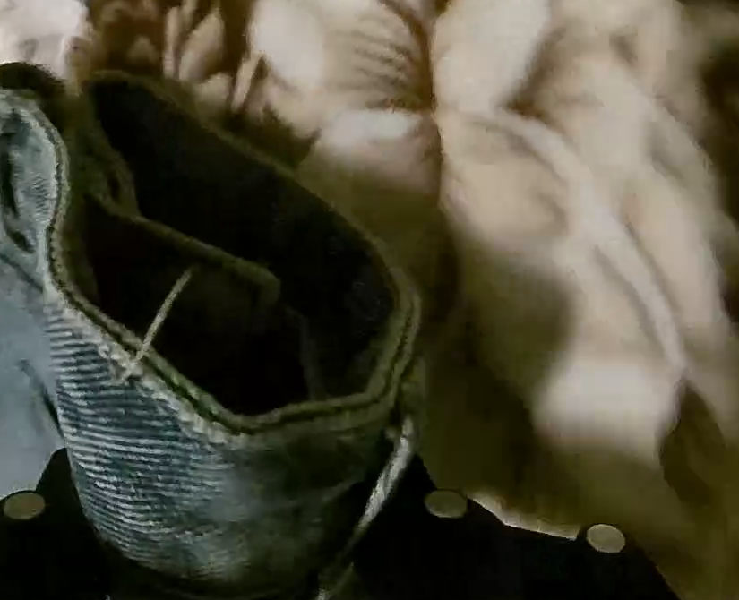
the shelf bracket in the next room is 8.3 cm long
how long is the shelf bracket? the shelf bracket is 8.3 cm long.
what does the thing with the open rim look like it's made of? blue denim-like fabric
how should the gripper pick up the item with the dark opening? pinch its stitched edge gently
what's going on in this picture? a close-up of a bluish fabric item with an open, stitched rim and dark inside, in front of a brown and cream floral cloth, with black gripper parts along the bottom edge.
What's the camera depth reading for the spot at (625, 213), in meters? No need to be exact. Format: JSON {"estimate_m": 0.10}
